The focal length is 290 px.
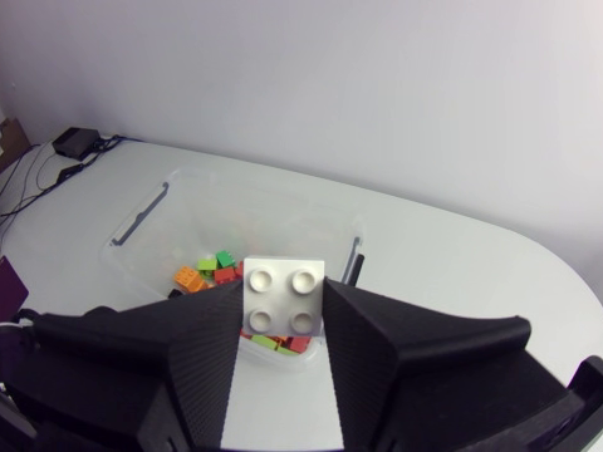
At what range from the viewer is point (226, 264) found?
0.446 meters

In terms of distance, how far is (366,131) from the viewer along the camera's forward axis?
1.709 ft

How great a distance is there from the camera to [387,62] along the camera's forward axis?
40.2 cm

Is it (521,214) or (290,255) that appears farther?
(521,214)

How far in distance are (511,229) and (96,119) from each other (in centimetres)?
133.5

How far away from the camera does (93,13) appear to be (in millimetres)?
445

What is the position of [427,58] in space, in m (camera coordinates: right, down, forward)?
(0.207, -0.265, 0.369)

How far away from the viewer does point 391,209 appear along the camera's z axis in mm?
566

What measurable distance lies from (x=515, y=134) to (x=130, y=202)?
0.833 metres

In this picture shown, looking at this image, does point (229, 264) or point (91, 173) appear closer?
point (229, 264)

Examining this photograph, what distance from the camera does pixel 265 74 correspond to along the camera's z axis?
1.639 feet

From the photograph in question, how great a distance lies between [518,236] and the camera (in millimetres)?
503

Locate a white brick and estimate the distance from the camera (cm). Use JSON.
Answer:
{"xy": [283, 299], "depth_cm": 10.4}

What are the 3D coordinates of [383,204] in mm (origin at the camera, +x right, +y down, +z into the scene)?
(171, -44, 575)

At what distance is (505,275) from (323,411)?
1.350ft

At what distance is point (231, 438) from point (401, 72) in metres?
0.611

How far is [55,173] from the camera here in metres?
0.708

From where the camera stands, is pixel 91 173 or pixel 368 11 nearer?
pixel 368 11

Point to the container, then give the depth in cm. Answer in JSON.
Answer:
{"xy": [187, 217], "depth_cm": 42.7}
